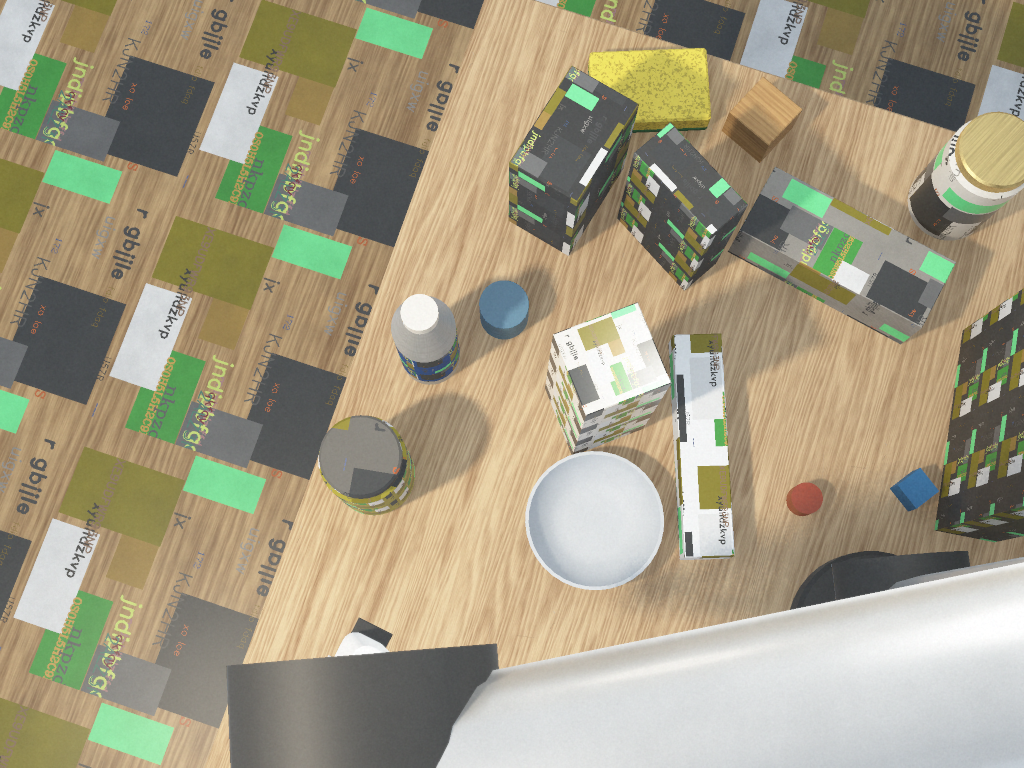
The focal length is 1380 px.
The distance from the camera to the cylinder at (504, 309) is 122 cm.
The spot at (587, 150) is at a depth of 113 cm.
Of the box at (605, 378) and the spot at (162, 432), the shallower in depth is the box at (605, 378).
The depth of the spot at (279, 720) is 50 cm.
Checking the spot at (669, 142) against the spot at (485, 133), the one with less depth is the spot at (669, 142).
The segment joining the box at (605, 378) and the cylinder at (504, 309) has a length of 22 cm.
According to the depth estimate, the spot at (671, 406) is 125 cm from the camera.
